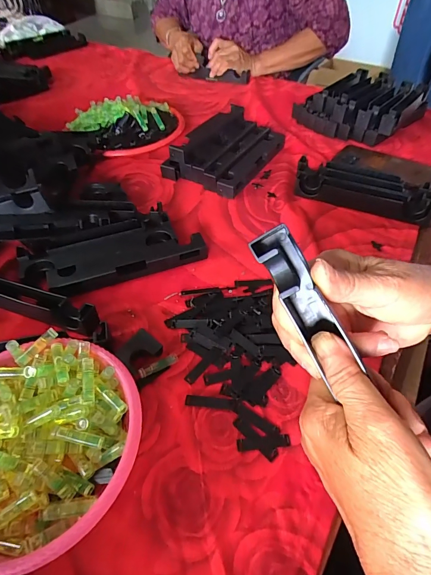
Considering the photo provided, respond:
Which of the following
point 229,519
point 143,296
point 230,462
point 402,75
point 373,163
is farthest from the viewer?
point 402,75

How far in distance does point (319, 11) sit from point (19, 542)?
1.088 m

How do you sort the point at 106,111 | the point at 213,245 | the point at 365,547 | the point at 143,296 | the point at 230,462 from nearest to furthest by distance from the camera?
the point at 365,547, the point at 230,462, the point at 143,296, the point at 213,245, the point at 106,111

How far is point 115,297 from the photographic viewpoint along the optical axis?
0.422m

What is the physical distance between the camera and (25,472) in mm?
267

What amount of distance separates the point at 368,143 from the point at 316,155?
4.37 inches

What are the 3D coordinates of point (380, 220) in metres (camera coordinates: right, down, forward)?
(0.237, -0.096, 0.502)

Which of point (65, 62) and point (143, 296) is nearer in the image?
point (143, 296)

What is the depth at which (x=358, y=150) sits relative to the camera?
624mm

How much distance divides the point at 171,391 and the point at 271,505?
130 mm

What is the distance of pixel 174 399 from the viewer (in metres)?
0.337

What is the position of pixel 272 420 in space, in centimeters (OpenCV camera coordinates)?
(5.3, 12.3, 32.3)

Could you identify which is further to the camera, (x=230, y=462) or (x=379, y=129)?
(x=379, y=129)

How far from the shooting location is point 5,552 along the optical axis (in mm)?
248

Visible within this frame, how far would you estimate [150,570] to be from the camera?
252mm

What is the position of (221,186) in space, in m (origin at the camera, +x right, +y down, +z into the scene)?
(0.010, -0.157, 0.541)

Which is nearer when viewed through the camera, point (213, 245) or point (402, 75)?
point (213, 245)

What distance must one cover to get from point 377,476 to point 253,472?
0.483ft

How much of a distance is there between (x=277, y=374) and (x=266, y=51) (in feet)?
2.804

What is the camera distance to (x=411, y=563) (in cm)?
15.7

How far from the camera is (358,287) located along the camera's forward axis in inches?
8.56

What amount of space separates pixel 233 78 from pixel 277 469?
35.20 inches

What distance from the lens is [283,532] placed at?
0.864 ft
